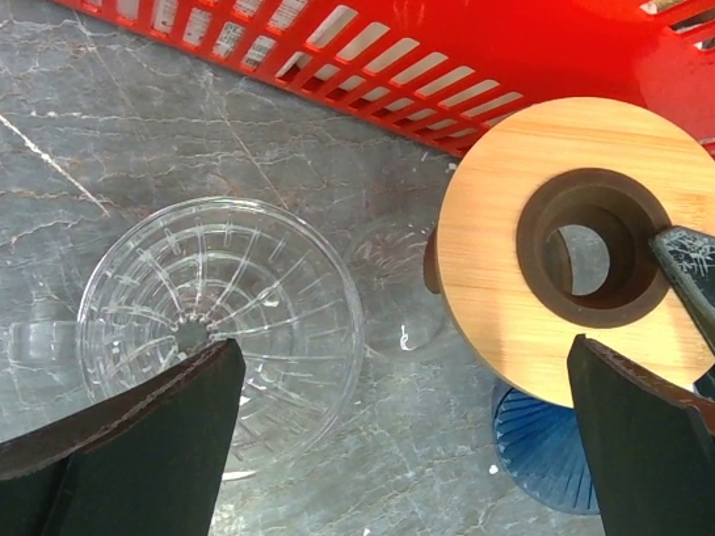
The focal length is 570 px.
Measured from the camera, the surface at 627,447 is 105mm away.
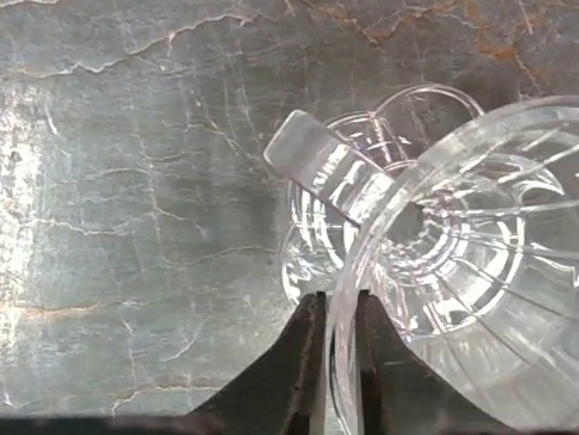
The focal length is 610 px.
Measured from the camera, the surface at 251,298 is 213mm away.
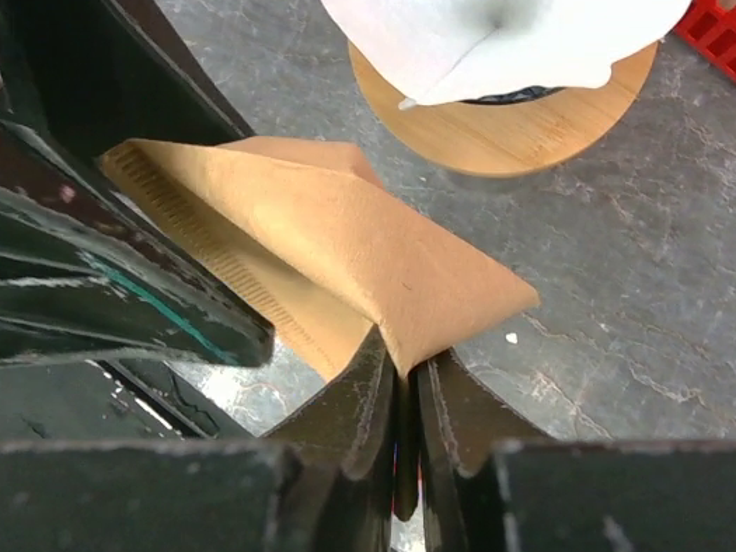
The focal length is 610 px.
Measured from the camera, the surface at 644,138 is 350mm away.
